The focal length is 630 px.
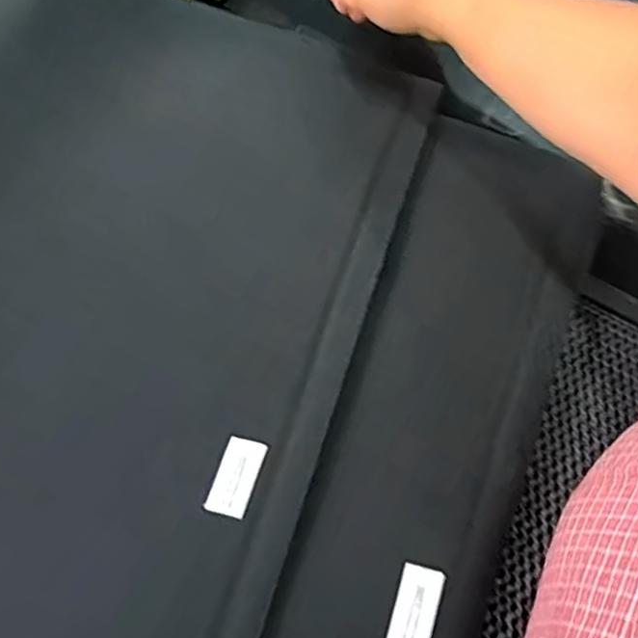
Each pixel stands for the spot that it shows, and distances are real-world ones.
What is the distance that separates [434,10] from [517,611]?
1.439 ft

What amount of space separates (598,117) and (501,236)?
5.28 inches

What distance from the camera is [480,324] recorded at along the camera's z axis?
0.482 m

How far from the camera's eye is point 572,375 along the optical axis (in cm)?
47.1

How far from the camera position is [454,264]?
0.491 m

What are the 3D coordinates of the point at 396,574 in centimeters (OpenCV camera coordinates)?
(5.4, 17.1, 43.2)

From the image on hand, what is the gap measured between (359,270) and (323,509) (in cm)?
17.5

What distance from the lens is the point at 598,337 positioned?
1.565 ft

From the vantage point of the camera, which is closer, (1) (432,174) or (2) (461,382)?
(2) (461,382)

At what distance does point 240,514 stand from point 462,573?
155 mm

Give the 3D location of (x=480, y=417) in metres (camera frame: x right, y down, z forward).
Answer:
(0.120, 0.073, 0.460)

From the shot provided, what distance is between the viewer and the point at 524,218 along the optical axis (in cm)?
50.5

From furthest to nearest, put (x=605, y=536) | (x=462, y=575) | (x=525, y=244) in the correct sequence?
(x=525, y=244), (x=462, y=575), (x=605, y=536)

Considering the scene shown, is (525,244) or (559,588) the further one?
(525,244)

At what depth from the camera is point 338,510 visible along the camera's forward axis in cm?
44.5

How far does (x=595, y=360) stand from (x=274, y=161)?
12.86 inches

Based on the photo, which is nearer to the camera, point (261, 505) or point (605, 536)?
point (605, 536)

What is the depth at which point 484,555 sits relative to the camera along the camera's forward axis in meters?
0.435

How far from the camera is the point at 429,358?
47.1 centimetres

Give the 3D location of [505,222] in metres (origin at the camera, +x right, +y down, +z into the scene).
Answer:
(0.153, -0.079, 0.501)

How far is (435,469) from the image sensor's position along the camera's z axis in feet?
1.474

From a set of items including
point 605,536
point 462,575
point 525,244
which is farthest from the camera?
point 525,244

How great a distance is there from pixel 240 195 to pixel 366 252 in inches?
5.94
